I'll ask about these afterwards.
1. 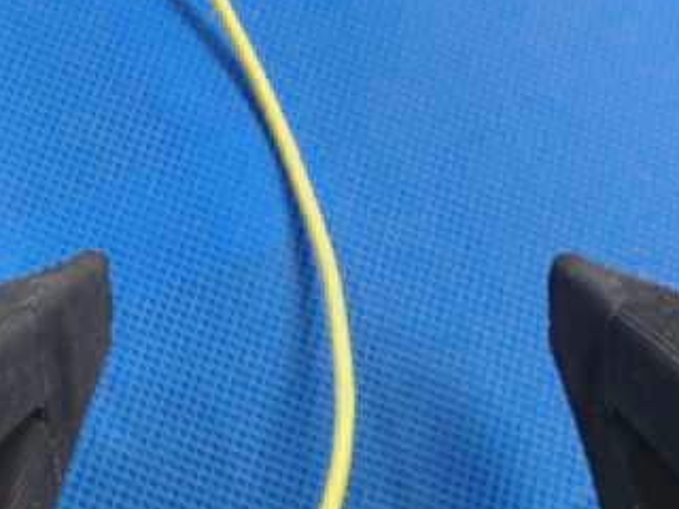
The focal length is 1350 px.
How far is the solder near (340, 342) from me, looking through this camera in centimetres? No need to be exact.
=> 18 centimeters.
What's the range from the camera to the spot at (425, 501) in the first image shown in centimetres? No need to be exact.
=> 17 centimeters.
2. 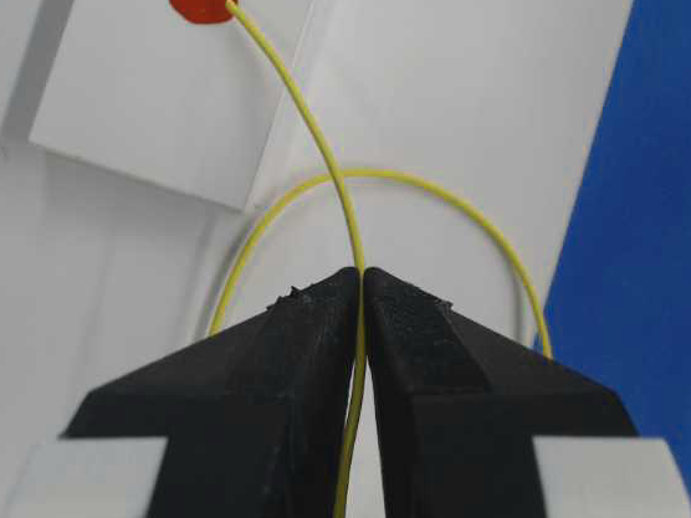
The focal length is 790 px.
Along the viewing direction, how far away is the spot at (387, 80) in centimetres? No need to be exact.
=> 22 centimeters.
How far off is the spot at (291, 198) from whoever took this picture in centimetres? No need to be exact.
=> 21 centimeters.
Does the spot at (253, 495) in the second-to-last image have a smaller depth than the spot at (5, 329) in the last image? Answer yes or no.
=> Yes.
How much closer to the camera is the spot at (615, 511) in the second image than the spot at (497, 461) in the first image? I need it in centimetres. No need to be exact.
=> 12 centimeters.
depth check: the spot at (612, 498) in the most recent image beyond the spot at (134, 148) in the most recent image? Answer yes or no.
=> No.
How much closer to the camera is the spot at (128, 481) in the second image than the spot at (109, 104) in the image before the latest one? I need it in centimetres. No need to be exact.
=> 13 centimeters.
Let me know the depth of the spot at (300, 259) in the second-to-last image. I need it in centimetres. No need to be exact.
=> 19 centimeters.
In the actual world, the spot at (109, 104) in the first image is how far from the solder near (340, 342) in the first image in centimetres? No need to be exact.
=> 5 centimeters.
